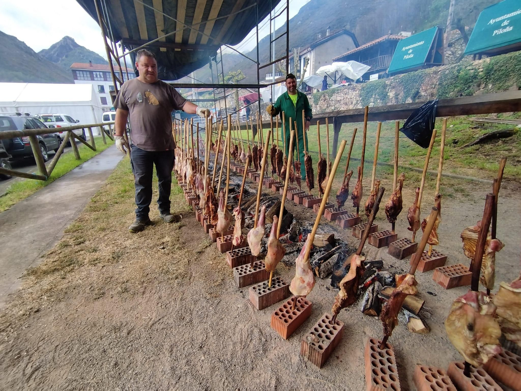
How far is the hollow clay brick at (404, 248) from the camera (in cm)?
287.1
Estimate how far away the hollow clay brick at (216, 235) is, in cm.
337.5
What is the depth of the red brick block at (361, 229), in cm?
327.5
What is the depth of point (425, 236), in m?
1.357
